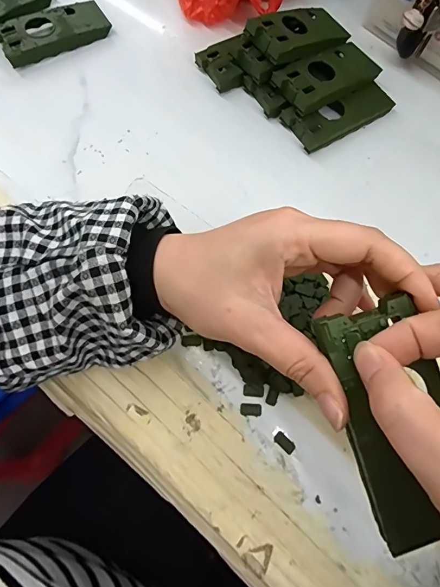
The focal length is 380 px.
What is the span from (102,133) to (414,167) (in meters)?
0.287

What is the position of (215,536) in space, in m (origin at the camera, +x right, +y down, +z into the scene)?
(-0.002, 0.140, 0.274)

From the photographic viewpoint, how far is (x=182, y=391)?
0.940 ft

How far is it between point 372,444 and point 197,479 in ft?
0.442

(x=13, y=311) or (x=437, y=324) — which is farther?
(x=13, y=311)

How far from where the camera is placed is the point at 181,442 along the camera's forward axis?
280 mm

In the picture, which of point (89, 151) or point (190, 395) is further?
point (89, 151)

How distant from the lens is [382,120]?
0.330 m

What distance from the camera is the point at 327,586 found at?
0.269m

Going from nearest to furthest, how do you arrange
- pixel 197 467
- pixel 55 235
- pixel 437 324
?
pixel 437 324
pixel 55 235
pixel 197 467

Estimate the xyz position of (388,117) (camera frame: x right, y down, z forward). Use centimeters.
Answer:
(16.1, -16.9, 33.1)

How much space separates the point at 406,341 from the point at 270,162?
215mm

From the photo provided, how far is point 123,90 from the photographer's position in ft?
1.107

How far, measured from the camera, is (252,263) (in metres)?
0.180

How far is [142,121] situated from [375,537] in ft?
1.158

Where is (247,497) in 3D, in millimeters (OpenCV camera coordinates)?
(18, 121, 276)

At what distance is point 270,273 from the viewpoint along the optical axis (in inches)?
7.17

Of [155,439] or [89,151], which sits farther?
[89,151]

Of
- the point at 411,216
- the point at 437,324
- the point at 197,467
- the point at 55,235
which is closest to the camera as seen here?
the point at 437,324

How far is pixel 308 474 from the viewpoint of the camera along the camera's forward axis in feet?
0.914

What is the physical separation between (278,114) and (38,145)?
0.217 metres

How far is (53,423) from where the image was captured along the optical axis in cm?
85.6

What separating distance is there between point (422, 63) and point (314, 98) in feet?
0.522
